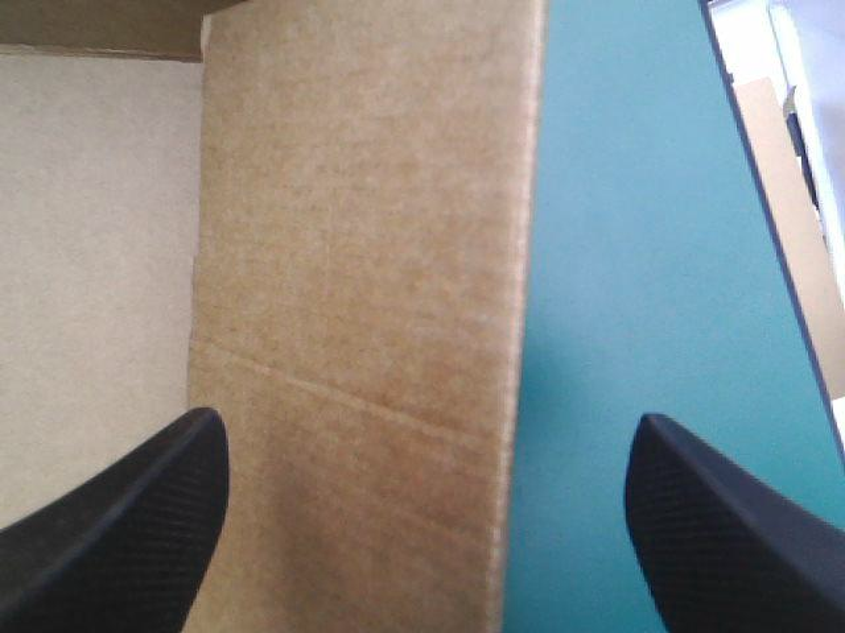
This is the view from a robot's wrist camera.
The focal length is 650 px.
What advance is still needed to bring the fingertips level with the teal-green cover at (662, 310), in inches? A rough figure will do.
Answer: Around 3in forward.
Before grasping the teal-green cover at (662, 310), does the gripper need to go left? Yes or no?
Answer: No.
